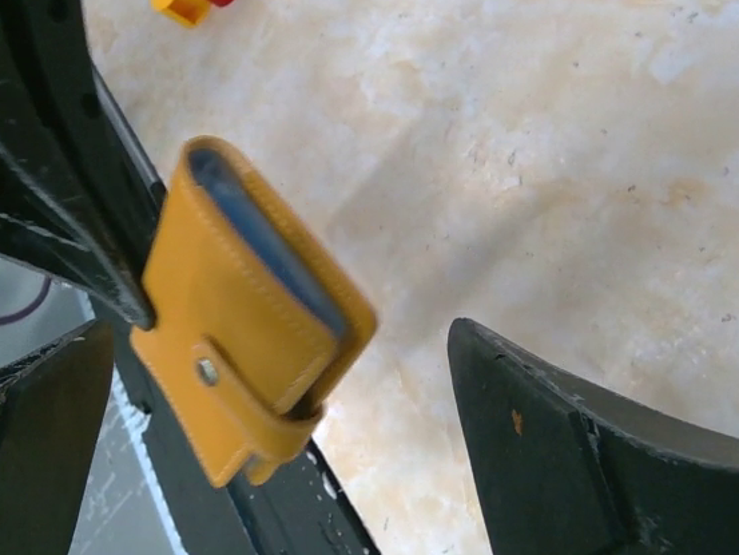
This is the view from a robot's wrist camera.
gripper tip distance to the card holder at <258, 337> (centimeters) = 1.0
